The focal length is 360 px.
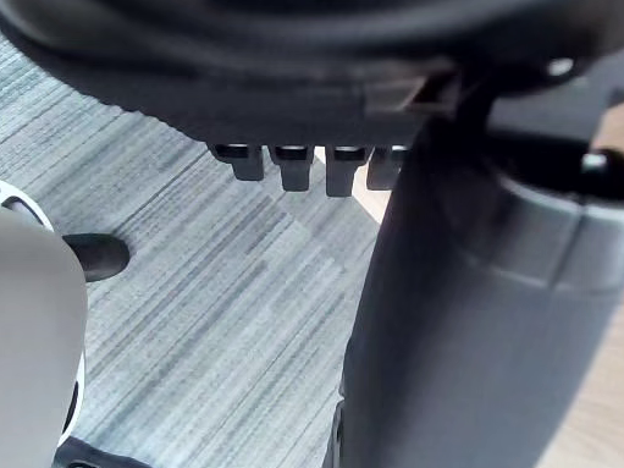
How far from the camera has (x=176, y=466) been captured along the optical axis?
53.1cm

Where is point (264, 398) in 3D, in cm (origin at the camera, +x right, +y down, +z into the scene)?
(-7.7, 26.4, 58.3)

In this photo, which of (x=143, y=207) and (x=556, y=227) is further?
(x=143, y=207)

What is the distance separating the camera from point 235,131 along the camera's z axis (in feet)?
0.233

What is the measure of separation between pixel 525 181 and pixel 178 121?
5.9cm

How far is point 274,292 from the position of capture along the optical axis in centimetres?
60.6

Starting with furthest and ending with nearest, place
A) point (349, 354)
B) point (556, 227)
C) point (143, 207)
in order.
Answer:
point (143, 207) → point (349, 354) → point (556, 227)

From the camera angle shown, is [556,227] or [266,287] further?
[266,287]

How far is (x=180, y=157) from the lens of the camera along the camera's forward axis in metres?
0.575

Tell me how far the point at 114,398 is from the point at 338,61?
601mm

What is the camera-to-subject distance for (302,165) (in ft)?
0.438

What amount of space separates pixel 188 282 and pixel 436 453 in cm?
55.0

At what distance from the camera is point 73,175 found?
52.5 cm

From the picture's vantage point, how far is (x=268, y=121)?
0.063 m

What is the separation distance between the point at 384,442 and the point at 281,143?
0.061 m

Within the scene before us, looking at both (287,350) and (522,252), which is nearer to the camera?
(522,252)

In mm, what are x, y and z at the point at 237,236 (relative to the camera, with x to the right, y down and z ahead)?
(-122, 5, 594)

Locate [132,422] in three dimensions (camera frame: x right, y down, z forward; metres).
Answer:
(-0.253, 0.265, 0.518)

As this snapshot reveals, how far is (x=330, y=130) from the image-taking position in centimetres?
6.6

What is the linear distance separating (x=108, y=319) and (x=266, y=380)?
0.830 ft

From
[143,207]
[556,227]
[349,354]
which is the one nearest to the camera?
[556,227]

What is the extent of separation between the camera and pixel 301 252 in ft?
2.064

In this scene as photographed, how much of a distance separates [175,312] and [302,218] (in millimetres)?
252
